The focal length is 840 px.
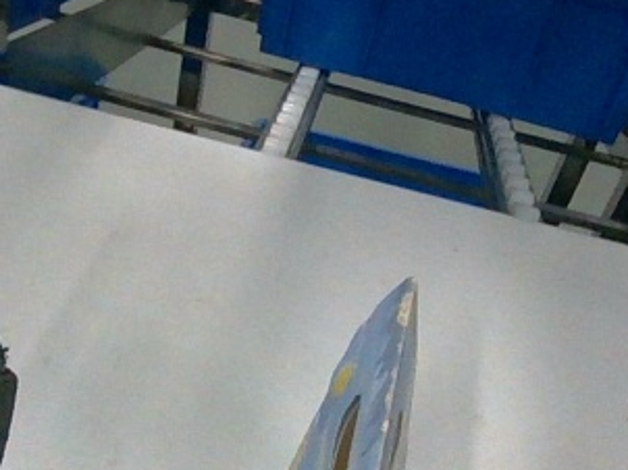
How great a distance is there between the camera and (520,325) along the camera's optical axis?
49.7 centimetres

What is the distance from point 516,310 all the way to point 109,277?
0.785 feet

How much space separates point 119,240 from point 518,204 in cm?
41.0

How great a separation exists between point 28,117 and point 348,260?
0.794ft

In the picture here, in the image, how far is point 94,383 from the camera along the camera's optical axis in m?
0.41

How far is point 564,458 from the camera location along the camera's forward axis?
0.43m

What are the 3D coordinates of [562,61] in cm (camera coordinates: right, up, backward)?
(28.4, 20.0, -95.0)

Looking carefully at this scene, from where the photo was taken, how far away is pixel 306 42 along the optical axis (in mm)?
978

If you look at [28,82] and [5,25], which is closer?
[5,25]

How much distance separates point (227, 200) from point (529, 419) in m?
0.22

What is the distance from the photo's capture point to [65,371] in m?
0.41

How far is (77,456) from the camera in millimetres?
376

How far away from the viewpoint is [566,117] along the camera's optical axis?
0.98m

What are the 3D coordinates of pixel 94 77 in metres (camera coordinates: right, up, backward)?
(-0.236, 0.170, -0.877)

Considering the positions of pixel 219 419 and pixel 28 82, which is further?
pixel 28 82

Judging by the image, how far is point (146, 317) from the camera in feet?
1.47

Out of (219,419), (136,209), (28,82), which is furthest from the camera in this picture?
(28,82)

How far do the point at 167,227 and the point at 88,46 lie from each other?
1.306 feet

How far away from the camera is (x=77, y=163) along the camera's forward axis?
53.4cm

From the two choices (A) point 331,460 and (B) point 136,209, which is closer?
(A) point 331,460

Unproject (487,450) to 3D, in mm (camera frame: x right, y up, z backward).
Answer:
(85, -105, -422)

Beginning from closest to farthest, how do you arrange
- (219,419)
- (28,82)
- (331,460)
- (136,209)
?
(331,460) < (219,419) < (136,209) < (28,82)

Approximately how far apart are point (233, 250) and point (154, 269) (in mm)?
51
